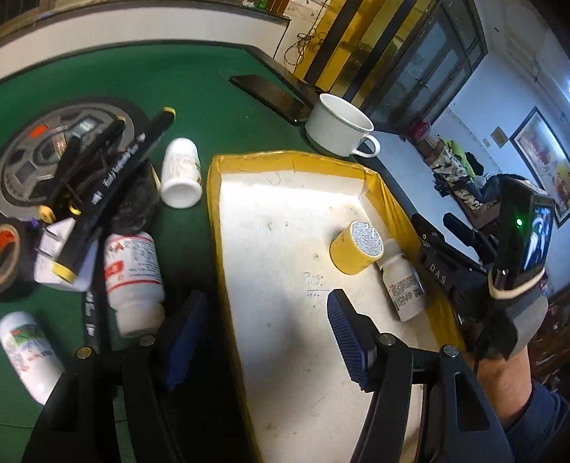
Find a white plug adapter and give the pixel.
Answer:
(47, 271)

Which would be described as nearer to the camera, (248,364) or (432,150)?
(248,364)

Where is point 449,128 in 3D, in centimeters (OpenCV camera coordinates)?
(300.5, -184.4, 313.9)

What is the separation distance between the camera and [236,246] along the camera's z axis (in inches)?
6.67

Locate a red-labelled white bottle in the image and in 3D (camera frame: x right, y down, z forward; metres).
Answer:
(133, 276), at (-0.085, 0.025, 0.110)

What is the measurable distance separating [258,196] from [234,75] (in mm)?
322

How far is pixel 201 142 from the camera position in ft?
0.765

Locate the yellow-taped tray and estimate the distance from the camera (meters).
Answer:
[383,196], 0.235 meters

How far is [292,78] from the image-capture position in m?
0.443

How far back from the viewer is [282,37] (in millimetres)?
1077

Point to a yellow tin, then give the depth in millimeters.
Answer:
[357, 247], 171 millimeters

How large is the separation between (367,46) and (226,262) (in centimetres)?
156.0

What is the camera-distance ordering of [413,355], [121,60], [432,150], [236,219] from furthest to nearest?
[432,150] > [121,60] > [236,219] > [413,355]

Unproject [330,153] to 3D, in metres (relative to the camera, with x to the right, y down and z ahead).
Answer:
(0.060, -0.101, 0.287)

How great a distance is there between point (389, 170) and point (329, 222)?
7.557 feet

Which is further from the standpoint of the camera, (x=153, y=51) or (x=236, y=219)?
(x=153, y=51)

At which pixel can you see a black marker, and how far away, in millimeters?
[128, 166], 121 millimeters

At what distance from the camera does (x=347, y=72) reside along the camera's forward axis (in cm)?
118.1

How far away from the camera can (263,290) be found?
6.25 inches

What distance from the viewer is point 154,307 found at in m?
0.113

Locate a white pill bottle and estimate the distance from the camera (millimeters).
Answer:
[402,283], 174 millimeters

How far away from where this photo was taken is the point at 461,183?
2.703 m

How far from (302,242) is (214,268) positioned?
0.075 meters
